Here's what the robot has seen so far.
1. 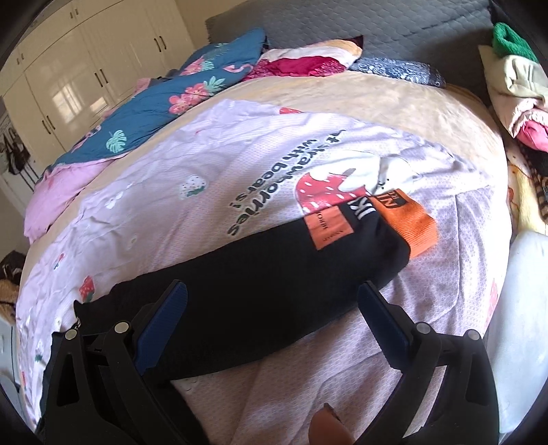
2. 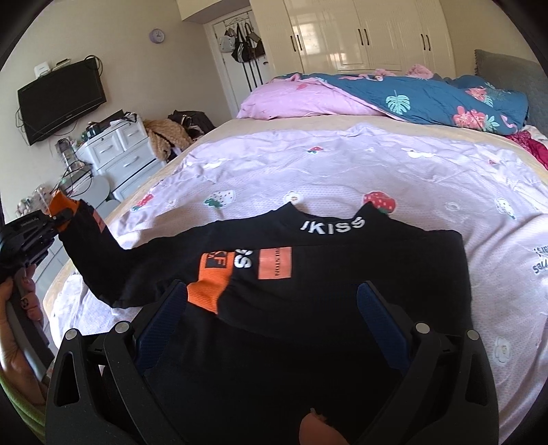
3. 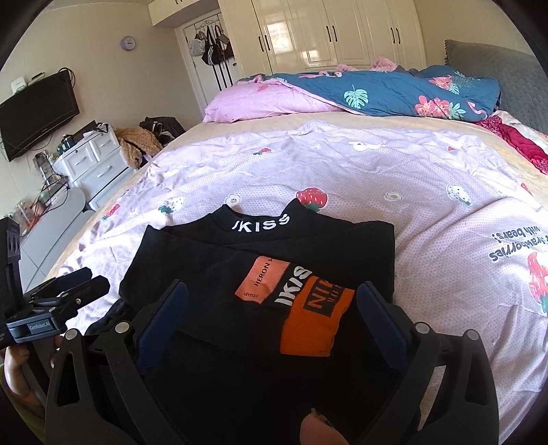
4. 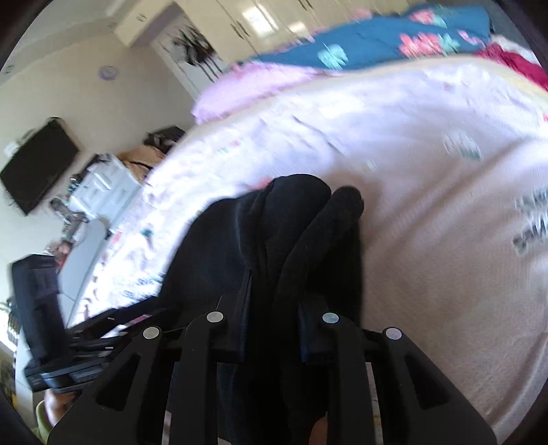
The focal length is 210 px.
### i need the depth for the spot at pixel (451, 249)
12.8 cm

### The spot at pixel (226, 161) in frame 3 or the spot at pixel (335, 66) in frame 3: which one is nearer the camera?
the spot at pixel (226, 161) in frame 3

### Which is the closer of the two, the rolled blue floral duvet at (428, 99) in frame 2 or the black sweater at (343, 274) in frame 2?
the black sweater

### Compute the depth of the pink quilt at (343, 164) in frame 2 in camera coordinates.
43.8 cm

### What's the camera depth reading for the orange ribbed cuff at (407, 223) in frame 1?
17.4 cm

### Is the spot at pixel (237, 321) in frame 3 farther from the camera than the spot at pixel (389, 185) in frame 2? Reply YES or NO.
NO

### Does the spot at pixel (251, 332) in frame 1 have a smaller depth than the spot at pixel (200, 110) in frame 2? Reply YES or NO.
YES

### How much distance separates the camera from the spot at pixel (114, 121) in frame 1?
65.5 cm

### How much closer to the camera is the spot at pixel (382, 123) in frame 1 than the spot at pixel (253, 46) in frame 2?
192.5 cm

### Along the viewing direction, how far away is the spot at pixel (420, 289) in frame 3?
18.6 cm

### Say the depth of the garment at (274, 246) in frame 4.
13.7 cm

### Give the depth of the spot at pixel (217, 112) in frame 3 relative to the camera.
109.9 cm

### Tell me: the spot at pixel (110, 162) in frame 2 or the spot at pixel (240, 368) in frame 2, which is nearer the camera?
the spot at pixel (240, 368) in frame 2

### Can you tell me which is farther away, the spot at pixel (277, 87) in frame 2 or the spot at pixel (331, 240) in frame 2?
the spot at pixel (277, 87) in frame 2

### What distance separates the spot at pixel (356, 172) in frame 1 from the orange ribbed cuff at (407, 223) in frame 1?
11.7 cm

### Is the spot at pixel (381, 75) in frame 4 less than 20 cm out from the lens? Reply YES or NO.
NO

